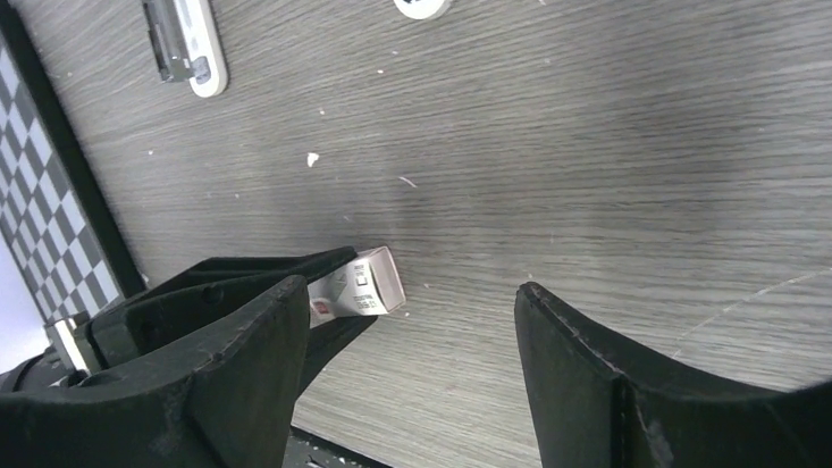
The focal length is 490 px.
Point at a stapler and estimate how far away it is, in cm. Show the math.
Location: (174, 15)
Opposite edges: (148, 28), (209, 3)
Span in the image = sqrt((209 - 148)^2 + (28 - 3)^2) = 66 px
Actual span ≈ 3.5 cm
Depth = focal length * actual span / span in the image = 490 * 3.5 / 66 = 26.0 cm
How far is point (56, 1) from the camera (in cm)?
39.6
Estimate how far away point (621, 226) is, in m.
0.175
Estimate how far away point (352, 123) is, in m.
0.239
